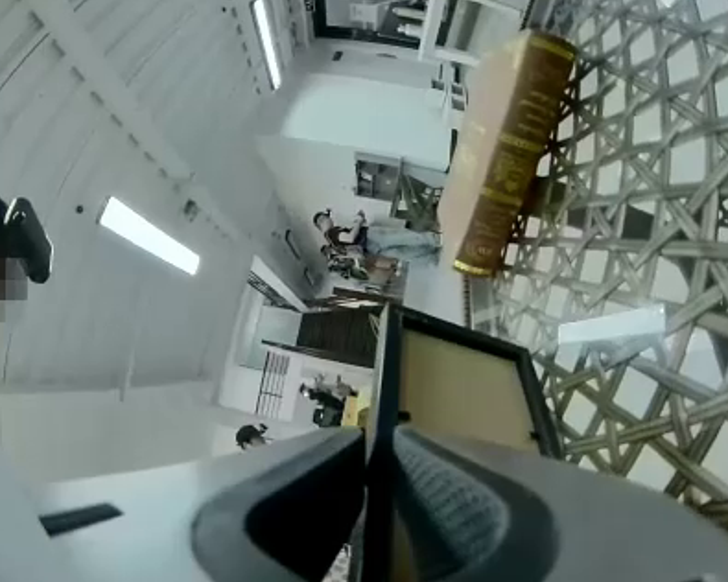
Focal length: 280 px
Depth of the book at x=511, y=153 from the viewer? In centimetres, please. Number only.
18.8
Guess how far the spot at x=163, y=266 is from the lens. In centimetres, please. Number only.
245.1
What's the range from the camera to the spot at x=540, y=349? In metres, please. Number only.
0.178
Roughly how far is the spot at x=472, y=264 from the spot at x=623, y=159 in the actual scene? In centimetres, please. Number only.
15.7
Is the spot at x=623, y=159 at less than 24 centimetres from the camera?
yep
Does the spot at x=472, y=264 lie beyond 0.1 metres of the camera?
yep
